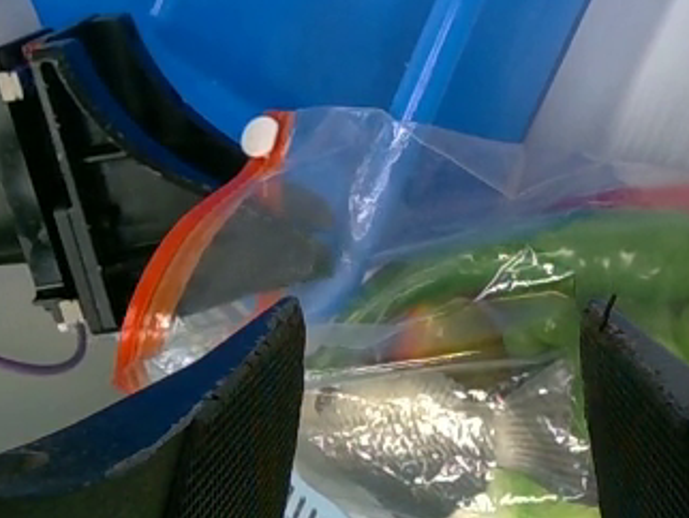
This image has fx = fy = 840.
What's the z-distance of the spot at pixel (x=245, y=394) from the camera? About 10.5 cm from the camera.
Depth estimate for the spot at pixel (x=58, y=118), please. Estimated at 28.8 cm.
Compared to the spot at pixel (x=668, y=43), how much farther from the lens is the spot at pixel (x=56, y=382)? 35.4 cm.
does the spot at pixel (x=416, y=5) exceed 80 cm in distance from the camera no
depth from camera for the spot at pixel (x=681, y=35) The spot at pixel (x=681, y=35) sits about 37.2 cm away.
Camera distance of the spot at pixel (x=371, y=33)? The camera is 49.9 cm from the spot at pixel (x=371, y=33).
